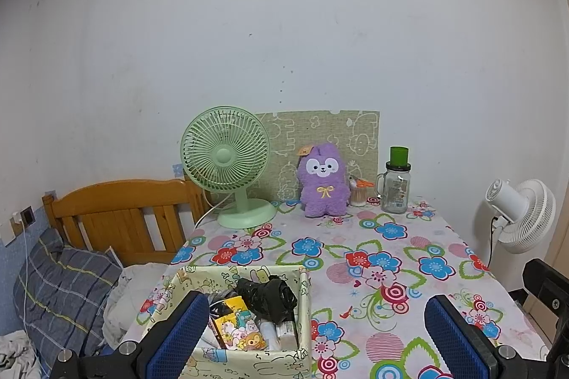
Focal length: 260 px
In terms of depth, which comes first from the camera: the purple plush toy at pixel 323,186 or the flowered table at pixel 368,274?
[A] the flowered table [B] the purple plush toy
[A] the flowered table

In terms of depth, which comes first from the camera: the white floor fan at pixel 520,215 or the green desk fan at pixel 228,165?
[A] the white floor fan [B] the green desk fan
[B] the green desk fan

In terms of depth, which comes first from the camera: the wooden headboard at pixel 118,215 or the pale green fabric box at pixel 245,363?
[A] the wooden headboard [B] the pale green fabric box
[B] the pale green fabric box

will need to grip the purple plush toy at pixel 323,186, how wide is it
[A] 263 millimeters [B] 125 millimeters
[B] 125 millimeters

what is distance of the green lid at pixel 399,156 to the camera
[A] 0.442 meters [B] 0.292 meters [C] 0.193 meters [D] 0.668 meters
[D] 0.668 meters

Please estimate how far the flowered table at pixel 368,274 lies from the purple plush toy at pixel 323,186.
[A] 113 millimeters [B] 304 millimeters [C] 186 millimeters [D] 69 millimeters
[B] 304 millimeters

